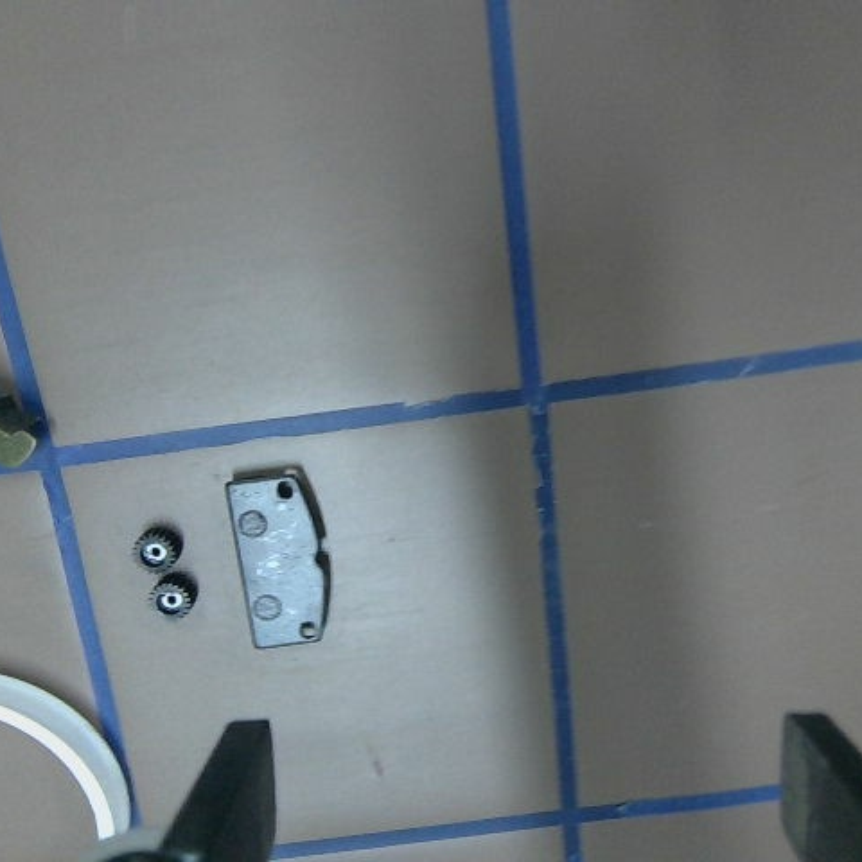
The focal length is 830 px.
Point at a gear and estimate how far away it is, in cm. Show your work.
Position in the image: (175, 593)
Edge pixels: (162, 613), (188, 574)
Size in pixels = sqrt((188 - 162)^2 + (613 - 574)^2) = 47 px
Real size: about 2.7 cm
Distance = focal length * real size / size in pixels = 830 * 2.7 / 47 = 47.7 cm
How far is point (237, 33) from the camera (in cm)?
42.8
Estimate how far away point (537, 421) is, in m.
0.469
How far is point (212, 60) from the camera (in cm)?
43.0
